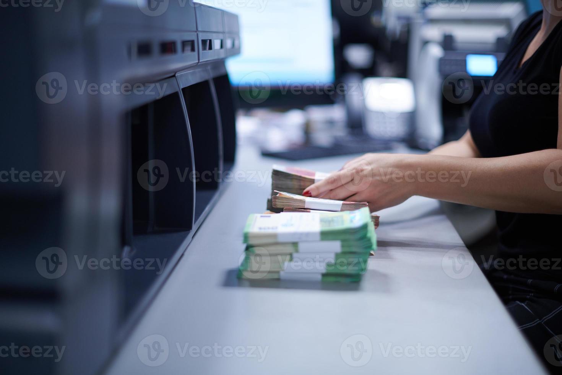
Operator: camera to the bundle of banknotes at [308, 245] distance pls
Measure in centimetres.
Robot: roughly 75.7 centimeters
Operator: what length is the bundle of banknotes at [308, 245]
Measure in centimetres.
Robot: roughly 14.6 centimeters
